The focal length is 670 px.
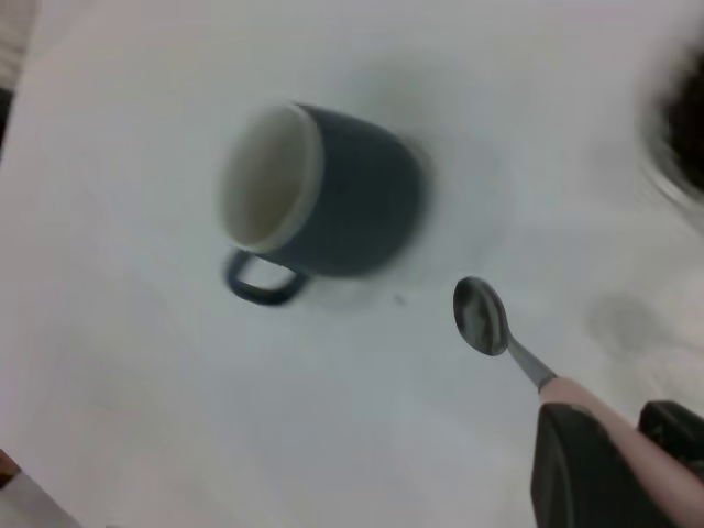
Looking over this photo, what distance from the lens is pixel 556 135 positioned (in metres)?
0.338

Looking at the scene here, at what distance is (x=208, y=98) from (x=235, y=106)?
1.61 inches

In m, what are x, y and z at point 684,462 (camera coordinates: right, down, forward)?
(0.055, 0.031, 0.110)

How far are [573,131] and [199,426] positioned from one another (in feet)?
1.100

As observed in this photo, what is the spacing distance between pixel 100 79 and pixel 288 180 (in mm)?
443

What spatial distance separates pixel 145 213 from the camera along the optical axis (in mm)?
600

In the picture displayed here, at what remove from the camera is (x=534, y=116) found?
0.349 m

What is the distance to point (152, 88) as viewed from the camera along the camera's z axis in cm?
62.4

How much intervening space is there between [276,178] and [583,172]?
0.154 m

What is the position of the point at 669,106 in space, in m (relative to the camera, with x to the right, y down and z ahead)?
(0.144, -0.074, 0.302)

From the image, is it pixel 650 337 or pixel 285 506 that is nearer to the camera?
pixel 650 337

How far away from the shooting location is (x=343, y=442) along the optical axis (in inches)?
15.85

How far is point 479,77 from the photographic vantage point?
1.234 ft

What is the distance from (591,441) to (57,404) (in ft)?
2.145

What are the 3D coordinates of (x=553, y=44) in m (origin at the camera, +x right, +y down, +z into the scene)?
(0.107, -0.117, 0.348)

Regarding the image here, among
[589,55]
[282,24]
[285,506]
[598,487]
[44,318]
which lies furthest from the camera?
[44,318]

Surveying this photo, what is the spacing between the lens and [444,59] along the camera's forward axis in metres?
0.395

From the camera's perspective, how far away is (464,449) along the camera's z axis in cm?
34.5

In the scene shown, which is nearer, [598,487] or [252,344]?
[598,487]

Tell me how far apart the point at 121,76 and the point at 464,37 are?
1.343ft

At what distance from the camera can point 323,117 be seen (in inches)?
13.74

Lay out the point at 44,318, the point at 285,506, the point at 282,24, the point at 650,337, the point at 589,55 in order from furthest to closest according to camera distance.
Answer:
the point at 44,318 → the point at 282,24 → the point at 285,506 → the point at 589,55 → the point at 650,337
